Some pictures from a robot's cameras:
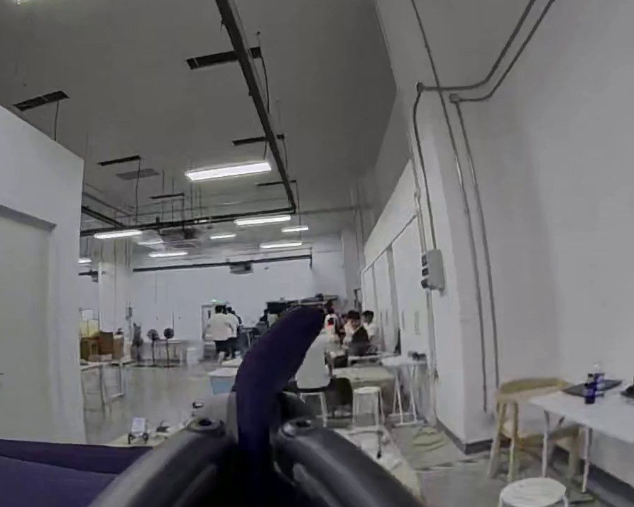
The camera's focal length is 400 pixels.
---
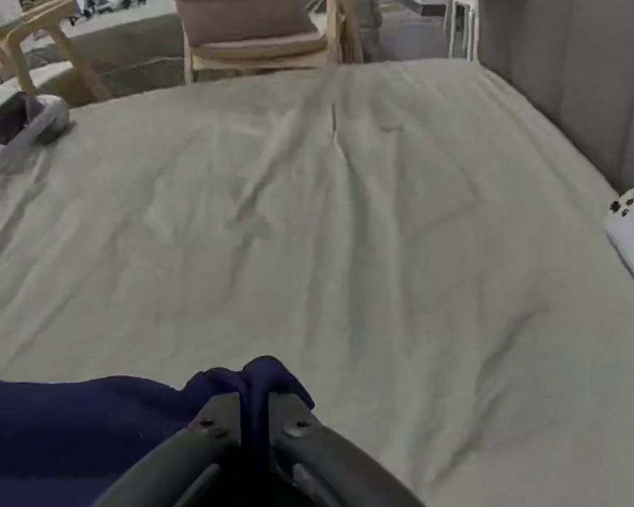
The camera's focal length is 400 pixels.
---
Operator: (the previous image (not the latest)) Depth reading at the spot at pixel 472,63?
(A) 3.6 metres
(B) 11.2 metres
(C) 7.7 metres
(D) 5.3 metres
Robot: (A)
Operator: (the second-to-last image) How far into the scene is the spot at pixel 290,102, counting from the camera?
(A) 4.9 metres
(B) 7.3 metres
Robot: (B)
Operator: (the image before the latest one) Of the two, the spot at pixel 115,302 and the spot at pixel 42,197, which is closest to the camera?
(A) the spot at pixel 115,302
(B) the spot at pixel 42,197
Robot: (B)
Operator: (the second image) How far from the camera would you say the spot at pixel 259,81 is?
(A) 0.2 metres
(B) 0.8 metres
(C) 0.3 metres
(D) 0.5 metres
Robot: (B)
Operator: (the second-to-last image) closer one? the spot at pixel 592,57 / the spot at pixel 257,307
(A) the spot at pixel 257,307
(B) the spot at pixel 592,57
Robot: (B)
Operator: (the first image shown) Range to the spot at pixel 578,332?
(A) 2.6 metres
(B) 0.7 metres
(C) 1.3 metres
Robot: (A)
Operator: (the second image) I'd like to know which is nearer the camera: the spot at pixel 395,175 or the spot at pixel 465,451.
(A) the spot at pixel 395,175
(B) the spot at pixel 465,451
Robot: (B)
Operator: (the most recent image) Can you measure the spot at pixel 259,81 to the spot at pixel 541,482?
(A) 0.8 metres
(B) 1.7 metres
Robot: (A)
